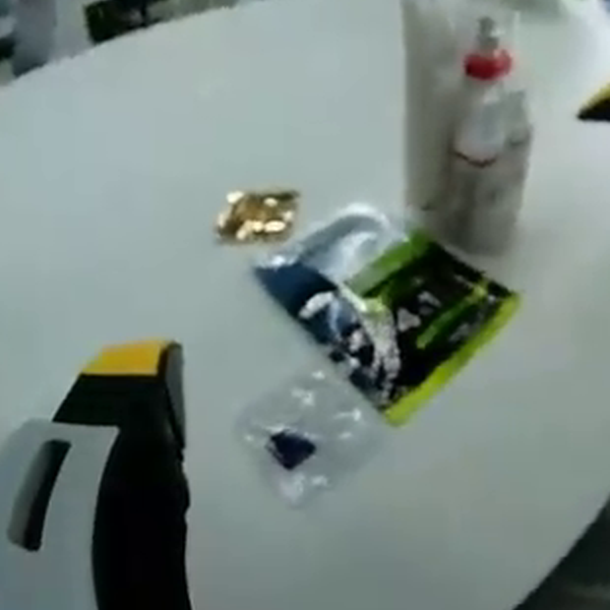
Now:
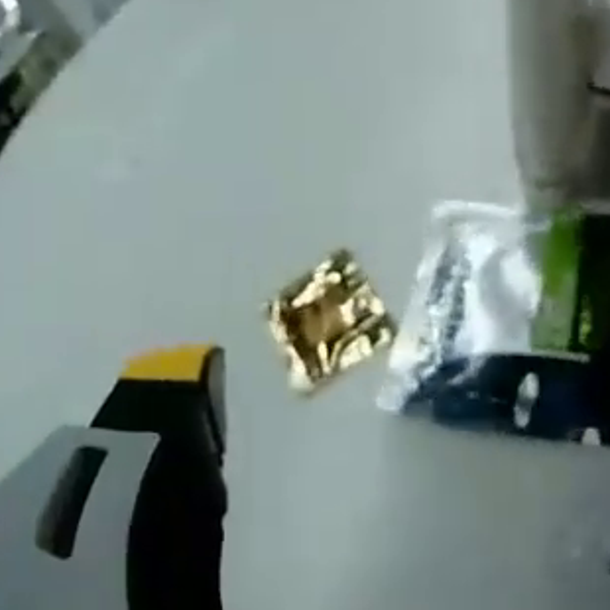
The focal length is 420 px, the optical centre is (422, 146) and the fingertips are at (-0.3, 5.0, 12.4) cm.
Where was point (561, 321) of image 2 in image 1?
[368, 283]
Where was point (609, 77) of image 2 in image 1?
[465, 146]
